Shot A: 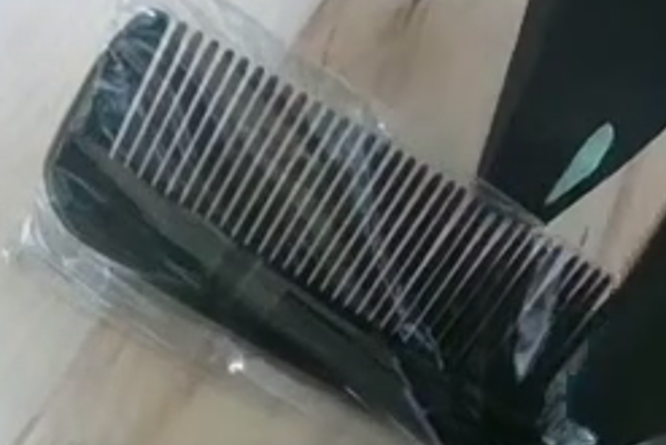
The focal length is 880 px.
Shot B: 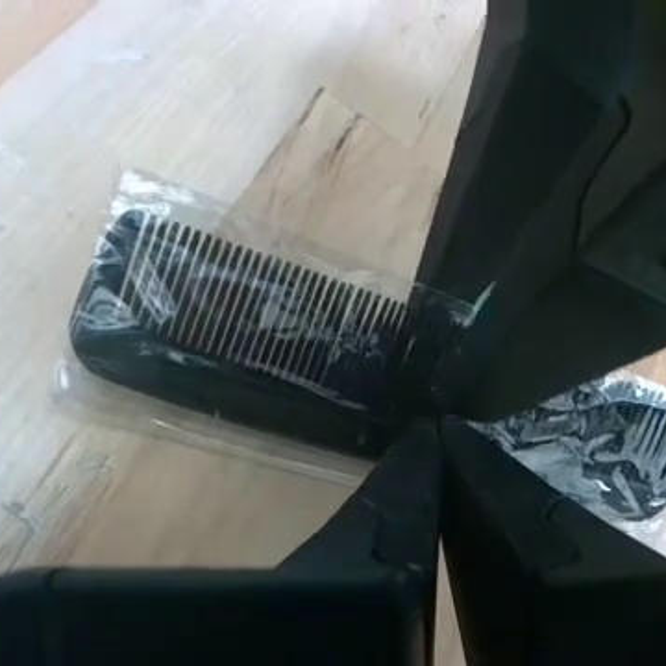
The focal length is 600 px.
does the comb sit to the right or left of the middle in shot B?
left

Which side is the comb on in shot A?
left

